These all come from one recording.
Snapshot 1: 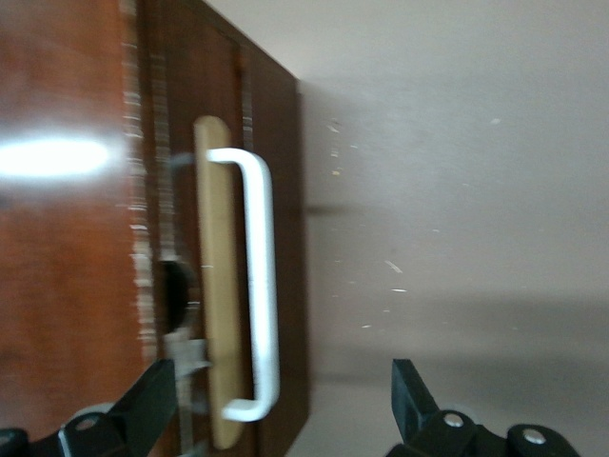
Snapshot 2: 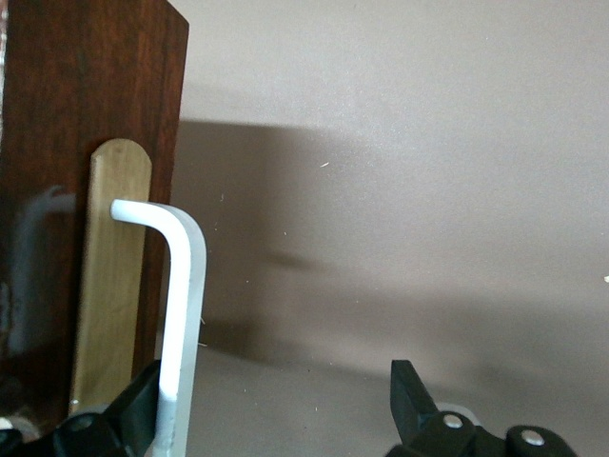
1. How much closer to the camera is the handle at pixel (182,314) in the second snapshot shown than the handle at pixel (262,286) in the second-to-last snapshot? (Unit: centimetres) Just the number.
8.5
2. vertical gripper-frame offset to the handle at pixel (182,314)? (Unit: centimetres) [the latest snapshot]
up 3.8
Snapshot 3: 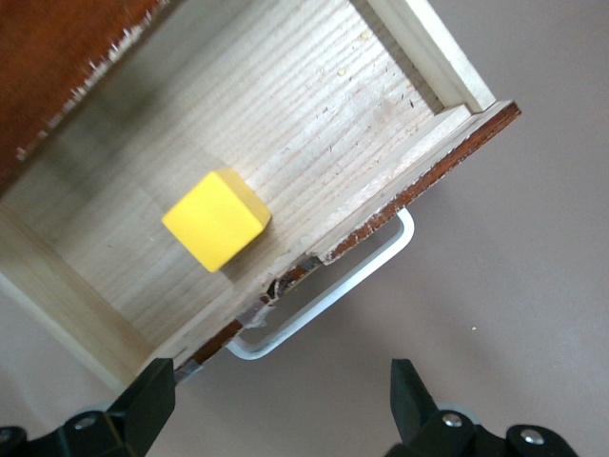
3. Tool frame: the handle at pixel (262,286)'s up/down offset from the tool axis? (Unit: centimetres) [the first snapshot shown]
up 2.8
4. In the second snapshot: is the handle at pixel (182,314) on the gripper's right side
no
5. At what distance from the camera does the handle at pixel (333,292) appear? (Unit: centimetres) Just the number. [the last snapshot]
27.0
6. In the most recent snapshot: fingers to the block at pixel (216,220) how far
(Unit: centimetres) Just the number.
11.2
